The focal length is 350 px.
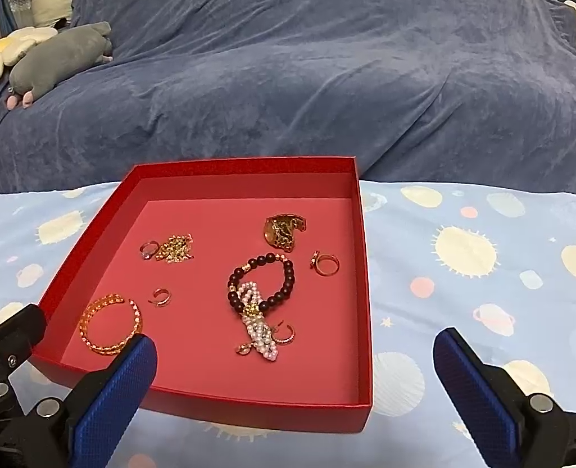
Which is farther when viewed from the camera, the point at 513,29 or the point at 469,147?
the point at 513,29

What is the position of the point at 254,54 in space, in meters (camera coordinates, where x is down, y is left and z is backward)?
(-0.486, 0.093, -0.848)

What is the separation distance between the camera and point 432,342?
0.746 ft

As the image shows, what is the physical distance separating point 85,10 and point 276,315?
1.641m

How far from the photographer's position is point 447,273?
27.3cm

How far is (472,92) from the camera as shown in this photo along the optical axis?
0.681 meters

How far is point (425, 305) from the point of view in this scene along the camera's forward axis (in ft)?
0.820

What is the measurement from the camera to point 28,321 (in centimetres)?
12.0

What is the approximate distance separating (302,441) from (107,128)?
0.887 metres

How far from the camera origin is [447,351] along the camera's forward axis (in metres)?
0.091

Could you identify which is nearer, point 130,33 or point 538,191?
point 538,191

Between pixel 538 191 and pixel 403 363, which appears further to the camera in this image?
pixel 538 191

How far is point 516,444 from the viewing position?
49mm

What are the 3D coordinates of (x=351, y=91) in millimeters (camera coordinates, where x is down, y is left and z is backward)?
(-315, -140, -713)

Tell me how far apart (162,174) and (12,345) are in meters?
0.284

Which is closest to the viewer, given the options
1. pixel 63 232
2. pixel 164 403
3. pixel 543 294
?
pixel 164 403

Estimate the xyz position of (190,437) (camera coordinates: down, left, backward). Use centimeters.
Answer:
(13.0, 6.2, -18.7)

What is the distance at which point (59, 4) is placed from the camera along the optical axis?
1.137 metres

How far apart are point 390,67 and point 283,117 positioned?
28.9cm

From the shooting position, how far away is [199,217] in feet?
1.155

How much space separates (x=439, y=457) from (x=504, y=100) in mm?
802

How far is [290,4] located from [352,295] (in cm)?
104.4

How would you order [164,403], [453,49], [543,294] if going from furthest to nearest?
[453,49] > [543,294] > [164,403]
